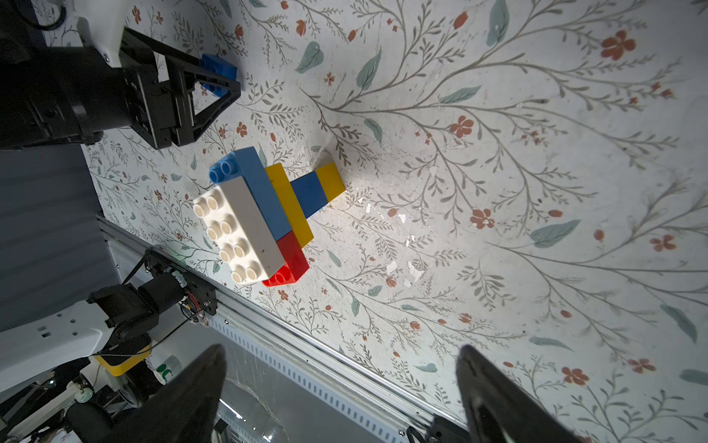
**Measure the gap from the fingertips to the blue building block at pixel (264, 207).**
Around 11.2 centimetres to the blue building block at pixel (264, 207).

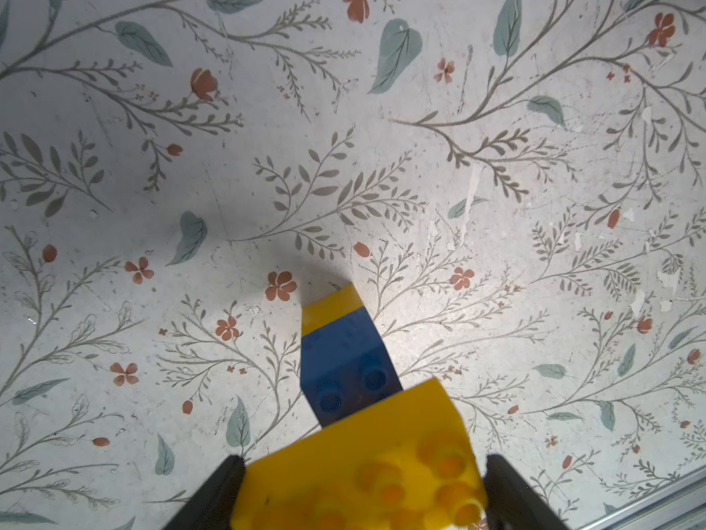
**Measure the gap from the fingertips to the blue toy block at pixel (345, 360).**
Around 3.3 centimetres to the blue toy block at pixel (345, 360).

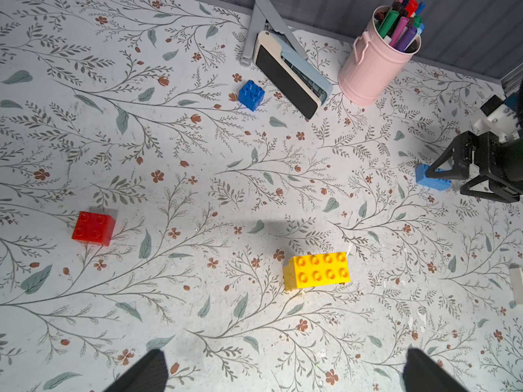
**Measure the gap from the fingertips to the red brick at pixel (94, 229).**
Around 28.9 centimetres to the red brick at pixel (94, 229).

